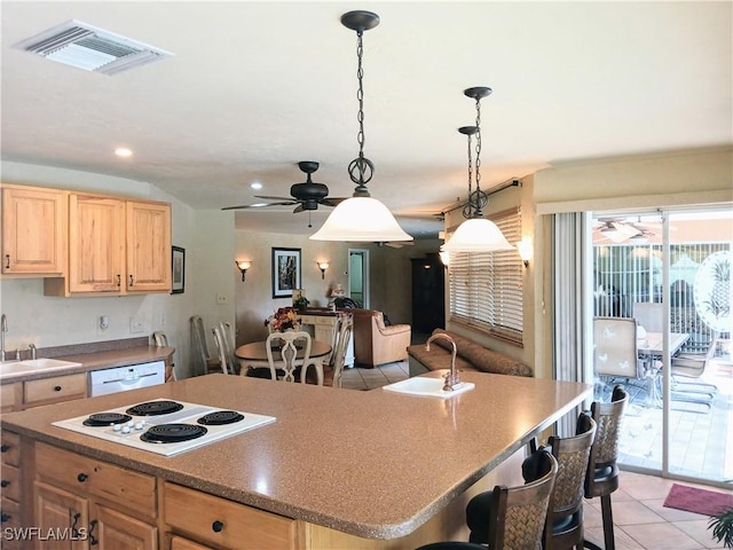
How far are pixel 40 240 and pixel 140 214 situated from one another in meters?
0.85

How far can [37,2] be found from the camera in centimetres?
172

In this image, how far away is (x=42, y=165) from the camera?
13.9 feet

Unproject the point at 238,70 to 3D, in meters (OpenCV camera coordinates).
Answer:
(-0.54, -0.86, 2.30)

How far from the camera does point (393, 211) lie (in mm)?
7414

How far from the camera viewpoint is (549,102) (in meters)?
2.76

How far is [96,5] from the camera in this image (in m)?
1.74

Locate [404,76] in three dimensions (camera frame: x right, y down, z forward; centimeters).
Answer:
(17, -87, 239)

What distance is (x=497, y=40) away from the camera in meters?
2.02

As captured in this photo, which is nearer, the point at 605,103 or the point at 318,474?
the point at 318,474

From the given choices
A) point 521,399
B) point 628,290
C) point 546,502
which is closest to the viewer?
point 546,502

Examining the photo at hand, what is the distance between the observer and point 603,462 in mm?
2574

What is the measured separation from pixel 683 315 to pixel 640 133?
161cm

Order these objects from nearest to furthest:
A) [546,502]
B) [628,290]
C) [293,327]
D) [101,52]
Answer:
[546,502], [101,52], [628,290], [293,327]

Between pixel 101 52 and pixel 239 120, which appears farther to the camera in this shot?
pixel 239 120

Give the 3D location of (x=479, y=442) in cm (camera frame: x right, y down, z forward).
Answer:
(41, 60, 197)

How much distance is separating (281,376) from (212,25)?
4113 millimetres

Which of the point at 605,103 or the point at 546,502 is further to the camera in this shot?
the point at 605,103

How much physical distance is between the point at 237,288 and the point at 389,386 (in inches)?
303

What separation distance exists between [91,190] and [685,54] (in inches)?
170

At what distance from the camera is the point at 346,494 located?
1.50 metres

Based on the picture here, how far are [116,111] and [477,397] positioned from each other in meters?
2.39

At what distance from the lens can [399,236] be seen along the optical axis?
2.29 m
